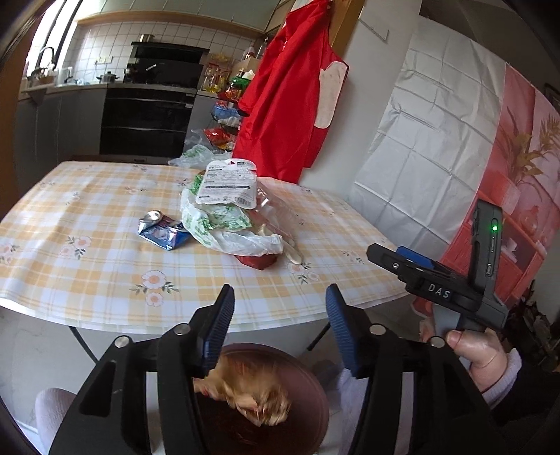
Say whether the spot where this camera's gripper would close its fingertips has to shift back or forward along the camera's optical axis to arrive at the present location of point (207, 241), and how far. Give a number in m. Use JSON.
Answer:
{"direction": "forward", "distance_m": 0.192}

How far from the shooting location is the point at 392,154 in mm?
857

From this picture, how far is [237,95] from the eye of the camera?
1.265 meters

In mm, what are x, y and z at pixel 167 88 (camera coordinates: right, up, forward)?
(-996, 1289, 1420)

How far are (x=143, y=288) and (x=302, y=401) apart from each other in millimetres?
366

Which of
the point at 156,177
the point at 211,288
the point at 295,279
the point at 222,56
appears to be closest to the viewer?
the point at 211,288

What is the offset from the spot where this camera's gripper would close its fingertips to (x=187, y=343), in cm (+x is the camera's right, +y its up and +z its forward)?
(-3.5, -0.8, -6.1)

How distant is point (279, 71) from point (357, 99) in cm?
36.1

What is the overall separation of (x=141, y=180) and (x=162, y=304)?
1.416ft

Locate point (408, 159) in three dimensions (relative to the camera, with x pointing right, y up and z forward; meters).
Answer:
(0.597, 0.335, 0.814)

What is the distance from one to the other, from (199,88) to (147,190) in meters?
2.051

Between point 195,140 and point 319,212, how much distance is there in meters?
1.226

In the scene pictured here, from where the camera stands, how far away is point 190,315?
0.262 m

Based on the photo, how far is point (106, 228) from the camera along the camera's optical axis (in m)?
0.322

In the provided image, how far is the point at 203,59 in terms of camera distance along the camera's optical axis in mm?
1693

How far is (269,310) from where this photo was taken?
0.320 metres

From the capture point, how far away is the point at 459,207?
71.5 cm

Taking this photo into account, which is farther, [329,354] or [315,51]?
[329,354]

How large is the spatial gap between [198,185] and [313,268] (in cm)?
28.8

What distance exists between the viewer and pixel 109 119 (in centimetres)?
132.3

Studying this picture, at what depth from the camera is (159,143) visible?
67.55 inches

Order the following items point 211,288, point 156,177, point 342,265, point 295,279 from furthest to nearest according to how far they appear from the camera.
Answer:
1. point 156,177
2. point 342,265
3. point 295,279
4. point 211,288

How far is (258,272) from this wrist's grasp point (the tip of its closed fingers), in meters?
0.262

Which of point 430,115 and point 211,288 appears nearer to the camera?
point 211,288

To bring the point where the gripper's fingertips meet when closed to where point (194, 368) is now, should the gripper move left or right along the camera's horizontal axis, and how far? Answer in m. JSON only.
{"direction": "left", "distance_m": 0.031}

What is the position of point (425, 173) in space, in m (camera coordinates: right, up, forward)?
(0.665, 0.267, 0.780)

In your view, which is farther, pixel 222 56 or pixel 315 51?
pixel 222 56
